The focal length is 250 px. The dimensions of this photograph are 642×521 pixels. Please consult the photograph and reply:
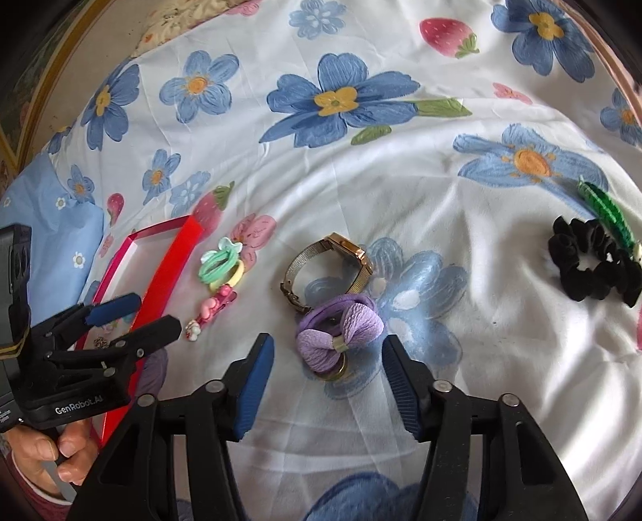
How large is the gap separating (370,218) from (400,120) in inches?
7.70

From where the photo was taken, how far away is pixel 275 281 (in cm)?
19.2

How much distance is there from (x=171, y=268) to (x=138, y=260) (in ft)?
0.52

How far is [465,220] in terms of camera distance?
147 millimetres

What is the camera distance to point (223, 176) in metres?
0.35

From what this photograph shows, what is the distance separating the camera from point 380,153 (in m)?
0.23

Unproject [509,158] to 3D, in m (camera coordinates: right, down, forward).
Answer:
(0.175, -0.111, 0.167)

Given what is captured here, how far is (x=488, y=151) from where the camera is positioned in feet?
0.59

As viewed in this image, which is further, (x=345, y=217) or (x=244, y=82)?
(x=244, y=82)

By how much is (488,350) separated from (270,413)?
0.12 meters

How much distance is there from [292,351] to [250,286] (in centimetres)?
7.7

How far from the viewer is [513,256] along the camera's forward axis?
121 mm

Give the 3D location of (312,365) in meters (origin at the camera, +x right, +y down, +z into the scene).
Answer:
(-0.007, 0.051, 0.133)

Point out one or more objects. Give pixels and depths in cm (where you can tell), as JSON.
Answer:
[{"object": "blue pillow", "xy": [52, 241]}, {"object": "green clip", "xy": [606, 215]}, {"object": "purple bow tie", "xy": [339, 335]}, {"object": "gold watch", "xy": [329, 273], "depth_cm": 17.7}, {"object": "black scrunchie", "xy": [594, 263]}, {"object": "red box", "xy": [169, 261], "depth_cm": 22.2}]

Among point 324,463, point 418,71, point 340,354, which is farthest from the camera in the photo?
point 418,71

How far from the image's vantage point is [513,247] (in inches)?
4.87

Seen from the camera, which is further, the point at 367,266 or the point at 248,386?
the point at 367,266

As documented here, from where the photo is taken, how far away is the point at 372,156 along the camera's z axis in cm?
23.0
